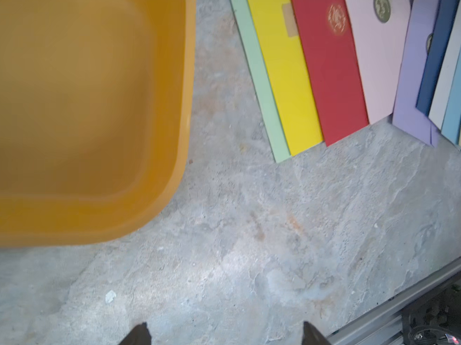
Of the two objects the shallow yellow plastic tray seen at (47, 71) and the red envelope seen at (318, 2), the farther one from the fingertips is the red envelope.
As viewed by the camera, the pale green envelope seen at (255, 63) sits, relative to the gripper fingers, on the right.
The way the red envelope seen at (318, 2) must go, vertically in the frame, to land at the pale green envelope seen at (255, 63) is down.
